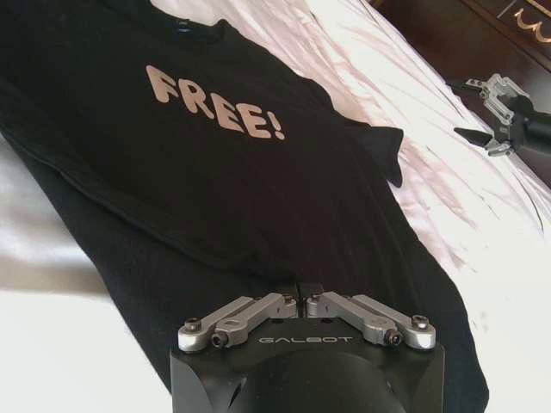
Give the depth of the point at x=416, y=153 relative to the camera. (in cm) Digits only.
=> 74.0
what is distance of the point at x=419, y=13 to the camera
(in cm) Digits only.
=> 183.5
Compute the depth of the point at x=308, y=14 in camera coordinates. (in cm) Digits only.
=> 100.0
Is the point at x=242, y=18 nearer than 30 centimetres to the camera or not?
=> No
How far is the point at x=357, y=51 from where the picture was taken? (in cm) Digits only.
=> 95.1
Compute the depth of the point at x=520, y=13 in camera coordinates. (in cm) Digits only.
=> 147.4
